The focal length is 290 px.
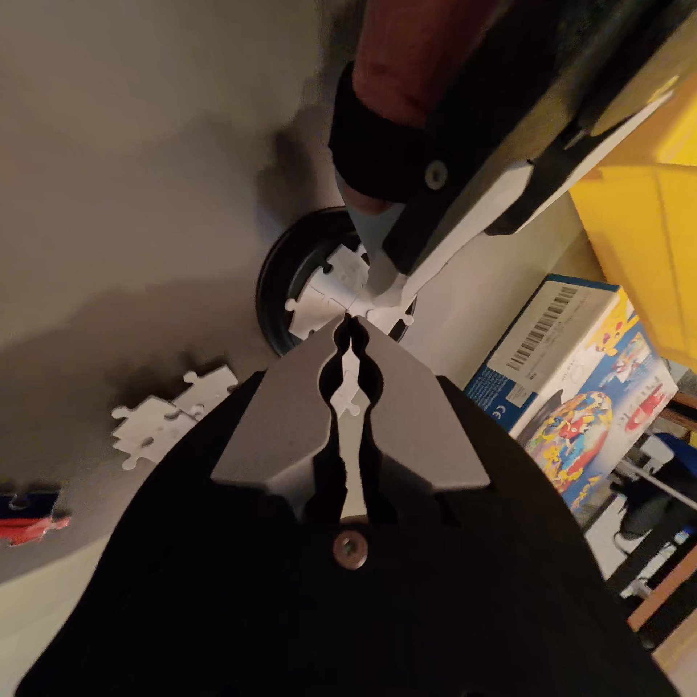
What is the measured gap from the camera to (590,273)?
241 mm

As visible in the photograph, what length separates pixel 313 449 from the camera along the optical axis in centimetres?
7.1

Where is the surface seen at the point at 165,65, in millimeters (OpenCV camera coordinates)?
(-59, -91, 94)

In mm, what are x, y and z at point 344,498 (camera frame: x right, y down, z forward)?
(-3, 108, 211)

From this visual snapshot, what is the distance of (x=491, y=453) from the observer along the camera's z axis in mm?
71

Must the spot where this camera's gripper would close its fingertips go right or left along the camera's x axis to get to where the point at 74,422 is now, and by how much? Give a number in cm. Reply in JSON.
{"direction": "left", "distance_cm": 11.7}

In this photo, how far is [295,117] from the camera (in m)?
0.12

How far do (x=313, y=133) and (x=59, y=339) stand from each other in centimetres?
12.8

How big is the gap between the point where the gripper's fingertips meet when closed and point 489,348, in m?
0.13

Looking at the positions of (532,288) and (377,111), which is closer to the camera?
(377,111)

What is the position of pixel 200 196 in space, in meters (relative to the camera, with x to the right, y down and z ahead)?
(-0.057, -0.058, 0.112)

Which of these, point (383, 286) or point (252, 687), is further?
point (383, 286)

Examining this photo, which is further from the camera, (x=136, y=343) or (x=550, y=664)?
(x=136, y=343)

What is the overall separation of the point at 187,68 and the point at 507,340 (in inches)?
9.07

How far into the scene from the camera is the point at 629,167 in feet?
0.48

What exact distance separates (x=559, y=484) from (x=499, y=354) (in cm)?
13.9

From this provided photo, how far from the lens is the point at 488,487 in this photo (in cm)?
6.4

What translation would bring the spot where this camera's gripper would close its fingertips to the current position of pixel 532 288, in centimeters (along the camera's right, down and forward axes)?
(13.6, -3.0, 6.6)

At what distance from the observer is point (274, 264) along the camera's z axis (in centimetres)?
13.0

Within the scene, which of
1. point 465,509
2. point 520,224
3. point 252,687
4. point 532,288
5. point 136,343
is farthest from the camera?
point 532,288

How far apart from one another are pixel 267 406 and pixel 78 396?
0.10 m

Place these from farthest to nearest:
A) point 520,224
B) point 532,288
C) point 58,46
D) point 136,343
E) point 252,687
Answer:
point 532,288 > point 520,224 > point 136,343 > point 58,46 > point 252,687

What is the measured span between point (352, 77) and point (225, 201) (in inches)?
2.64

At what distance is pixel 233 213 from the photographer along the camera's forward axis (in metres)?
0.12

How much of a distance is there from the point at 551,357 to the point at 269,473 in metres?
0.20

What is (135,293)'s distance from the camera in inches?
4.55

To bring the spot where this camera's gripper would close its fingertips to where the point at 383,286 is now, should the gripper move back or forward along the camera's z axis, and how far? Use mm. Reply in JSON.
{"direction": "back", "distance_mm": 36}
